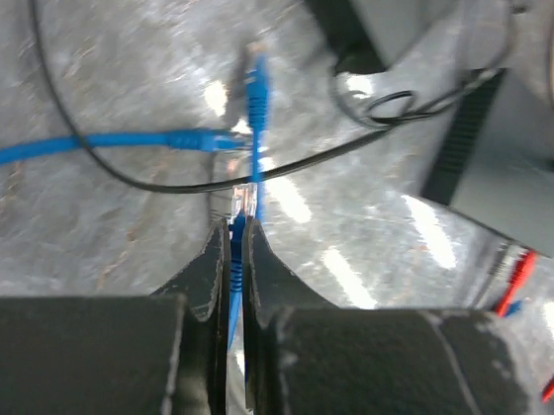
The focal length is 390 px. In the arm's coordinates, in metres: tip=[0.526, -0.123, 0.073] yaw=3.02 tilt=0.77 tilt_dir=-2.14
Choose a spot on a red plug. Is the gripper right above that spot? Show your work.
Red plug: pixel (524, 267)
Going straight down, the gripper lands at: (197, 196)
Gap right in the picture ≈ 0.289 m
Gap up in the picture ≈ -0.093 m
Picture right, in the arm's axes = (cos(yaw), sin(yaw)) = (cos(3.02), sin(3.02)) = (-0.993, 0.121)
Picture up, in the arm's axes = (-sin(yaw), cos(yaw)) = (-0.121, -0.993)
Move = gap right × picture right + gap up × picture up = 0.289 × (-0.993, 0.121) + (-0.093) × (-0.121, -0.993) = (-0.276, 0.127) m
New position = tip + move = (0.526, -0.123) + (-0.276, 0.127) = (0.250, 0.004) m
Distance to move = √((-0.276)² + 0.127²) = 0.304 m
Lined up (within 0.02 m)? 0.304 ≥ 0.02, so no
